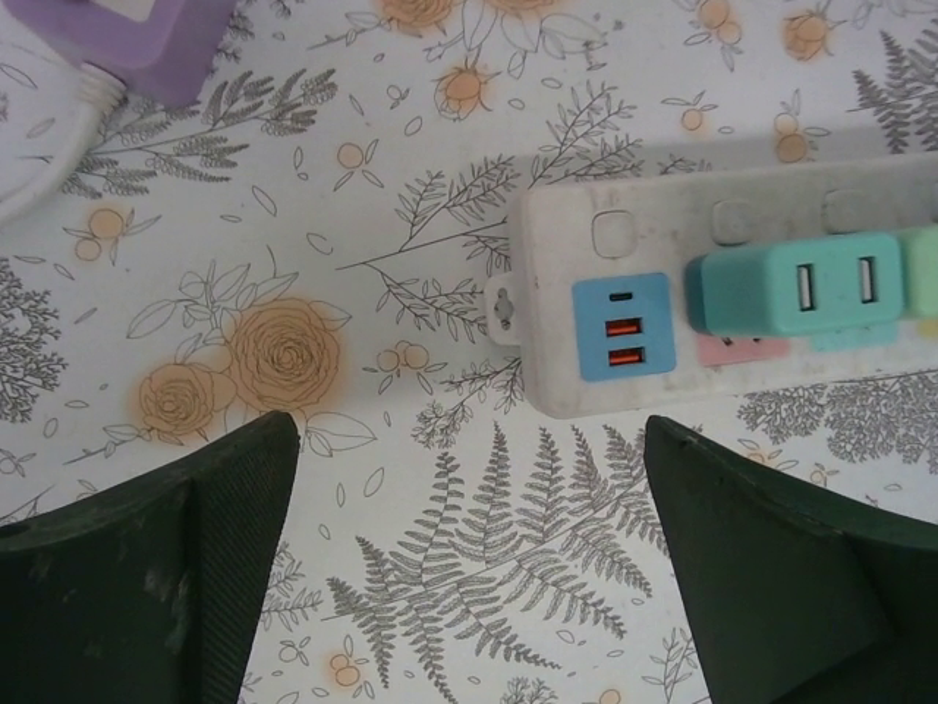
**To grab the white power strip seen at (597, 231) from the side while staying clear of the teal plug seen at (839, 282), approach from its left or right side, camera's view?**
left

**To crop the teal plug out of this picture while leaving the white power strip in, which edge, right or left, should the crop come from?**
right

